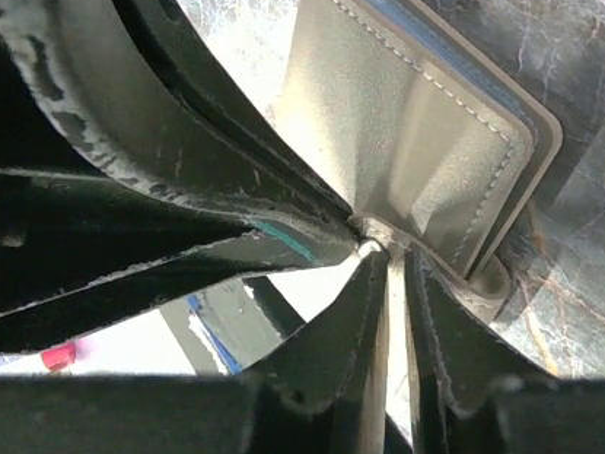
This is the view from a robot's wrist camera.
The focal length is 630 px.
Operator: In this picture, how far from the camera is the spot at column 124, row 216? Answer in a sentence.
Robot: From the look of it, the spot at column 124, row 216 is 12 cm from the camera.
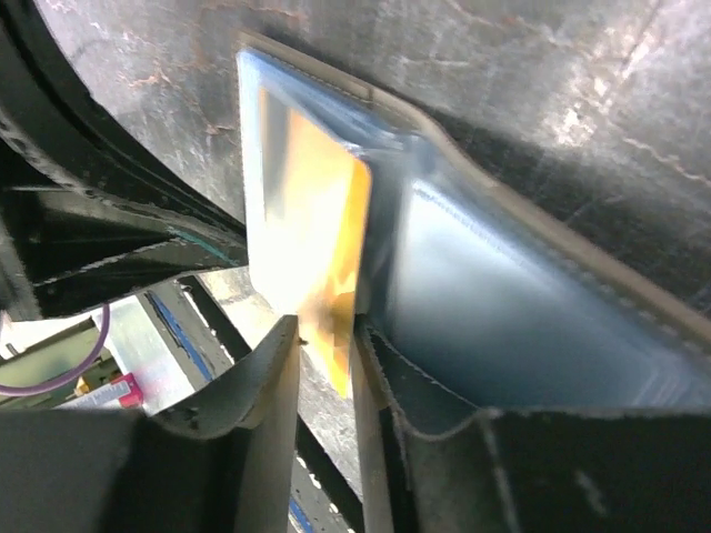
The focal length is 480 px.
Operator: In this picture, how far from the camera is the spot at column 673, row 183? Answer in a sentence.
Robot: From the look of it, the spot at column 673, row 183 is 7 cm from the camera.
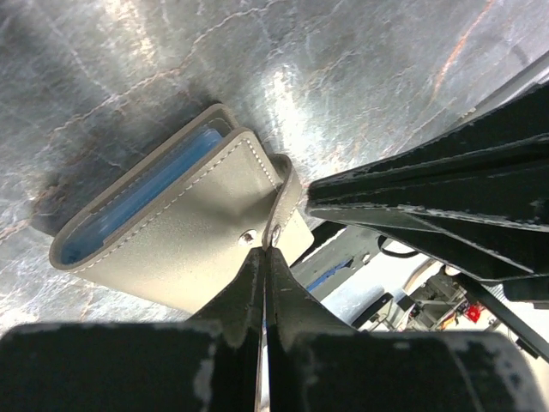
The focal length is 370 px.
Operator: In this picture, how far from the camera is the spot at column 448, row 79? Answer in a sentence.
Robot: From the look of it, the spot at column 448, row 79 is 23 cm from the camera.
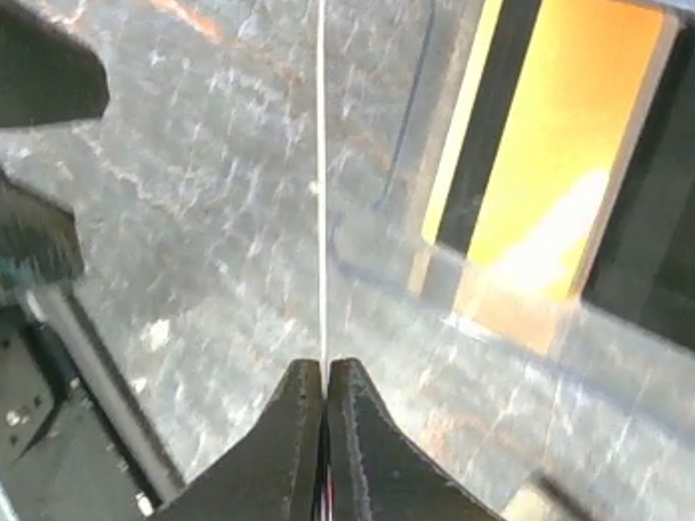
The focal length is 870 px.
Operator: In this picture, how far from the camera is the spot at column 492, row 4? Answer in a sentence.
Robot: From the look of it, the spot at column 492, row 4 is 26 cm from the camera.
